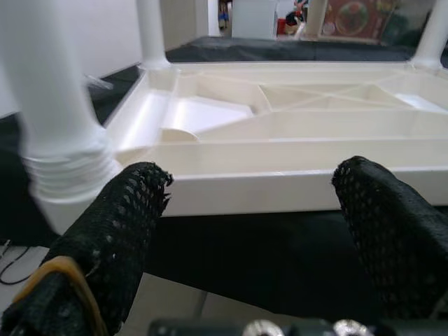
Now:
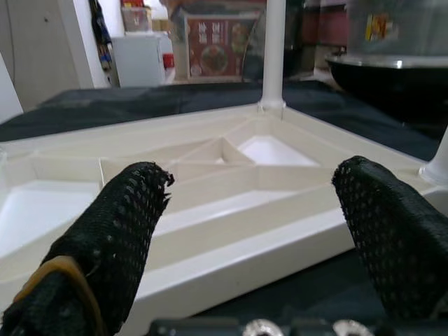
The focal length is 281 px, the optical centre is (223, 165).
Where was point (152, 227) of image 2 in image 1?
on the gripper
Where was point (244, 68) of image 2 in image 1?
[385, 30]
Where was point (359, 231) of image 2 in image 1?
on the gripper
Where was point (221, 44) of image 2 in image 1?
[365, 0]
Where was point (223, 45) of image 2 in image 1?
[367, 1]
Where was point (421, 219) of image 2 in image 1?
on the gripper
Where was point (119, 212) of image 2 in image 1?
on the gripper
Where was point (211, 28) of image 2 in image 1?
out of view
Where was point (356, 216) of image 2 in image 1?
on the gripper
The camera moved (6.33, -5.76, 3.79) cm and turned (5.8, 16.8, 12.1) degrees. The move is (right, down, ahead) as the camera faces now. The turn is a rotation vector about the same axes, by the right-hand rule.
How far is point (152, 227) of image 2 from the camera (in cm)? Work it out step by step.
Match in image 1: it moves with the camera, so can't triangulate
Depth ≈ 8.8 cm
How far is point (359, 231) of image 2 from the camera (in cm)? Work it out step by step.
Match in image 1: it moves with the camera, so can't triangulate
Depth ≈ 8.4 cm
